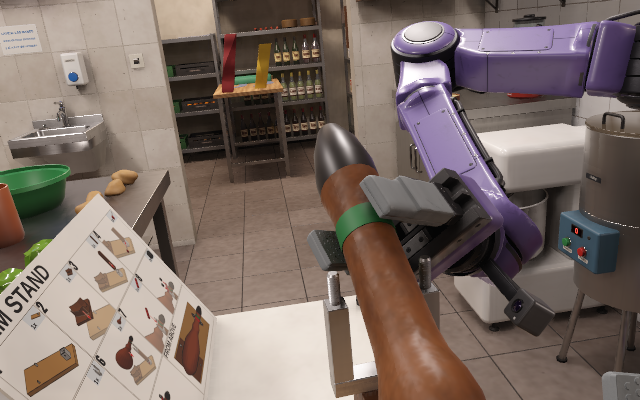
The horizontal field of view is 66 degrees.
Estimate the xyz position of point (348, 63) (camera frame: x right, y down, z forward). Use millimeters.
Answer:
(335, -1606, 5826)

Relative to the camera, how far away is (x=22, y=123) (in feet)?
9.609

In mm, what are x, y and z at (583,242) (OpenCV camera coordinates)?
(822, 132, 1544)

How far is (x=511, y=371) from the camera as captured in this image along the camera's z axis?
1.871 meters

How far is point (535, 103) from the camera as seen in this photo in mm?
2286

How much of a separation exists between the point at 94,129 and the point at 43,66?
1.610 feet

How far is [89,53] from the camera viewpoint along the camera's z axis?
2.859 m

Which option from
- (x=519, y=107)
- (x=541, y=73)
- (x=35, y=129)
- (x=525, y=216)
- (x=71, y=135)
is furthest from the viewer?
(x=35, y=129)

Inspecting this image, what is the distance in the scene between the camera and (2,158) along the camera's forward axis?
2975 mm

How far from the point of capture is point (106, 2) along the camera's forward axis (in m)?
2.789

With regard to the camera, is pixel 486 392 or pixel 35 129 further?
pixel 35 129

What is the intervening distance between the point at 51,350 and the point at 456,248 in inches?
16.18

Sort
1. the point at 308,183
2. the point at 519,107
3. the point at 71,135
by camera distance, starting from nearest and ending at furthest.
the point at 519,107
the point at 71,135
the point at 308,183

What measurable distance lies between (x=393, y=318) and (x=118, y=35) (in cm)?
302.5

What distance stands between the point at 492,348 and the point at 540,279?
1.142ft

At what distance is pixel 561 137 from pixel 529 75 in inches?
57.99

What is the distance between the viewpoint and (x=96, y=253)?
0.684 meters

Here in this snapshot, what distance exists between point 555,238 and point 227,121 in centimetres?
435.8

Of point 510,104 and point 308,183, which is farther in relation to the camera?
point 308,183

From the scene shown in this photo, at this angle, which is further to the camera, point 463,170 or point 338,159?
point 463,170

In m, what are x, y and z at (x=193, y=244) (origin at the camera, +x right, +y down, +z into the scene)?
(-0.845, 0.297, 3.308)

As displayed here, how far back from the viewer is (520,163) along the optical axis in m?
1.881

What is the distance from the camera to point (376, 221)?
12.00 inches
